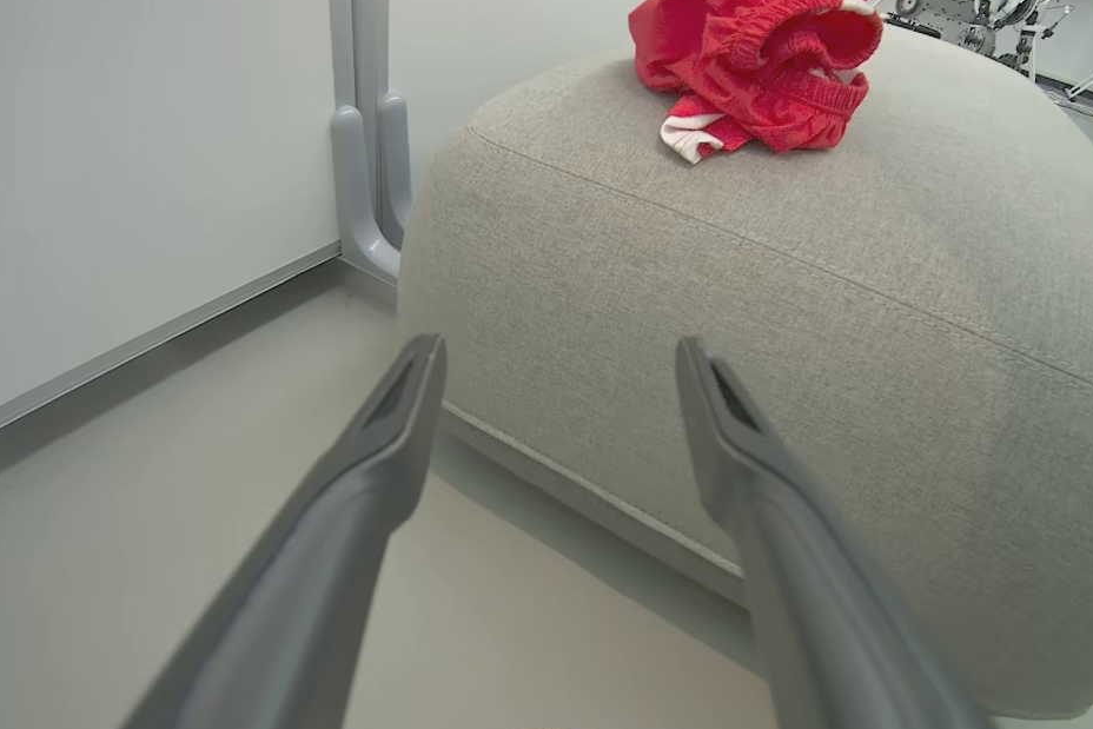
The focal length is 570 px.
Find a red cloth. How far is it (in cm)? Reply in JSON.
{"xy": [749, 37], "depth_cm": 31.5}
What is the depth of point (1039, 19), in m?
2.315
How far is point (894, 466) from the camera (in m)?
0.301
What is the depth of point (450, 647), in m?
0.431
